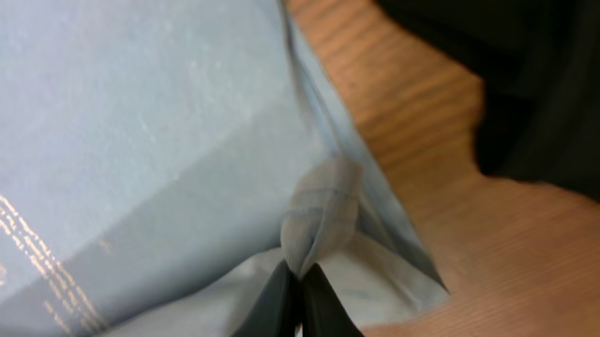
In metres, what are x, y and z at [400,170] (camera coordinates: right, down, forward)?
(0.061, 0.002, 0.178)

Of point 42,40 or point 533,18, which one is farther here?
point 42,40

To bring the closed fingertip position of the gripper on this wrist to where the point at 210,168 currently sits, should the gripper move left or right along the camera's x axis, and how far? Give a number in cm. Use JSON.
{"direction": "left", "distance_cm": 5.6}

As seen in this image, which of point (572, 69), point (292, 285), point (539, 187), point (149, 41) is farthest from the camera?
point (149, 41)

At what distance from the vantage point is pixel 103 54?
195 mm

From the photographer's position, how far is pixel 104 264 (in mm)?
226

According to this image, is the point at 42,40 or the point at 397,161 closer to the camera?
the point at 397,161

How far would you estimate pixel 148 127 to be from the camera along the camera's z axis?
7.86 inches

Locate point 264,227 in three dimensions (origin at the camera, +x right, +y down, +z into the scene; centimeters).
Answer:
(-2.1, 3.9, 20.0)

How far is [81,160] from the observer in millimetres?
212

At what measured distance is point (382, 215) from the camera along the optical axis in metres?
0.18

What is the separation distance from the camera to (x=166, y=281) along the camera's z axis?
21.7 centimetres

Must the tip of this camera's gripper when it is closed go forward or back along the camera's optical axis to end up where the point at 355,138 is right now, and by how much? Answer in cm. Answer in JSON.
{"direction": "forward", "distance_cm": 8.4}

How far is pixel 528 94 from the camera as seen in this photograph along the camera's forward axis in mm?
141

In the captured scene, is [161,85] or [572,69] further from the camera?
[161,85]

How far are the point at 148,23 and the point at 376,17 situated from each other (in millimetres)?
137

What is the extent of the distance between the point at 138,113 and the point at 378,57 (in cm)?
15.5

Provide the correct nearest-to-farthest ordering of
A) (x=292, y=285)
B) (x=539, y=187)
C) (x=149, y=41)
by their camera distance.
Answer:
(x=292, y=285), (x=539, y=187), (x=149, y=41)

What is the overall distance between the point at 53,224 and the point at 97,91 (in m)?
0.11

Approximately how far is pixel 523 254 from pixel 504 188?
0.137ft

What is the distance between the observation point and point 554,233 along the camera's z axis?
17.1 cm

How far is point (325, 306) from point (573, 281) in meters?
0.19

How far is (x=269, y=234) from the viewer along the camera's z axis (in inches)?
7.88

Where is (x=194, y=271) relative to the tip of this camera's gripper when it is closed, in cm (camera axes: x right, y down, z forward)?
(-7.2, 3.9, 11.9)

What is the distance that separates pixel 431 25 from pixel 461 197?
0.318ft

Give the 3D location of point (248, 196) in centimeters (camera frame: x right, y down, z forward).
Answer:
(-3.1, 1.9, 19.8)

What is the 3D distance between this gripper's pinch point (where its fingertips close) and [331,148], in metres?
0.10
